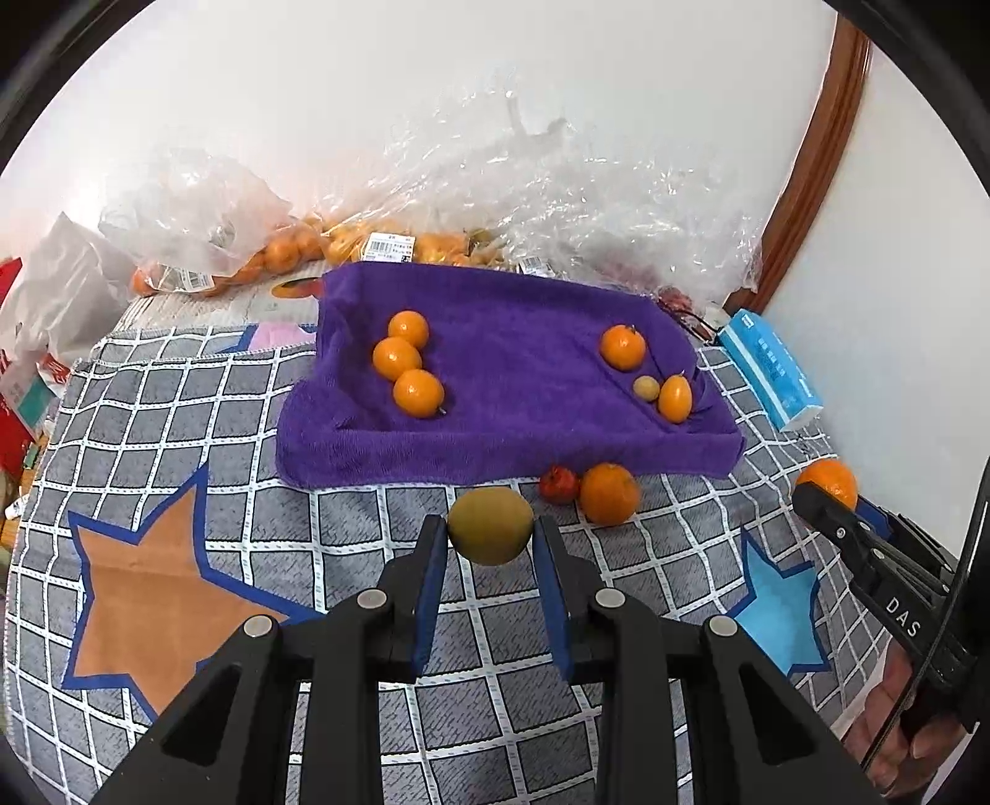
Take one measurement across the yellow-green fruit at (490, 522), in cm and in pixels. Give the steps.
Actual size ~ 2.6 cm
Endpoints: (487, 486), (494, 566)
Apparent size = sqrt((494 - 487)**2 + (566 - 486)**2) = 80 px
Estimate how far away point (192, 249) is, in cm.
21.8
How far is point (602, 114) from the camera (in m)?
0.346
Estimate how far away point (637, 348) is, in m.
0.328
